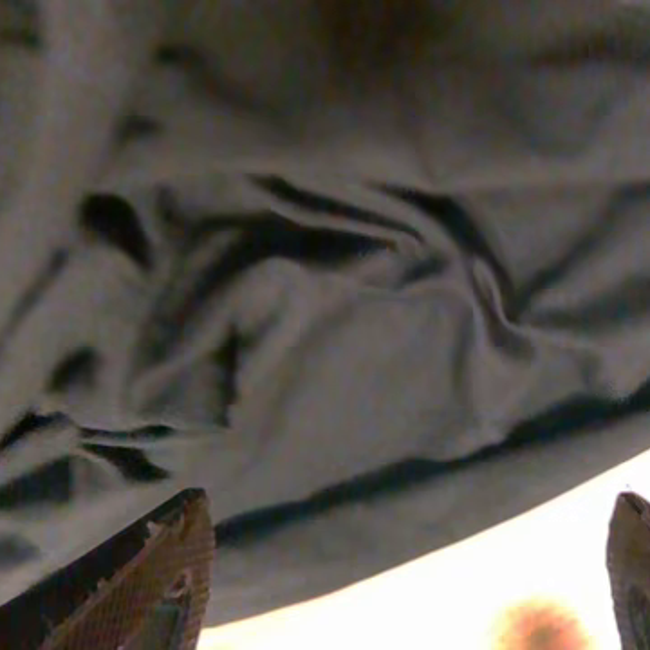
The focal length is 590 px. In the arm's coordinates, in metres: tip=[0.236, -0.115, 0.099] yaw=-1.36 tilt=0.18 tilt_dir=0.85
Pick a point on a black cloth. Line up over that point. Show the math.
Black cloth: pixel (333, 260)
Going straight down, the gripper lands at: (446, 332)
Gap right in the image: about -0.039 m
Gap up in the image: about 0.025 m
Image right, in the arm's axes = (cos(yaw), sin(yaw)) = (cos(-1.36), sin(-1.36)) = (0.209, -0.978)
Image up, in the arm's axes = (-sin(yaw), cos(yaw)) = (0.978, 0.209)
Move = gap right * image right + gap up * image up = -0.039 * (0.209, -0.978) + 0.025 * (0.978, 0.209) = (0.016, 0.043) m
New position = tip + move = (0.236, -0.115) + (0.016, 0.043) = (0.252, -0.072) m
Distance to move = sqrt(0.016^2 + 0.043^2) = 0.046 m
Already lined up (within 0.02 m)? 0.046 >= 0.02, so no
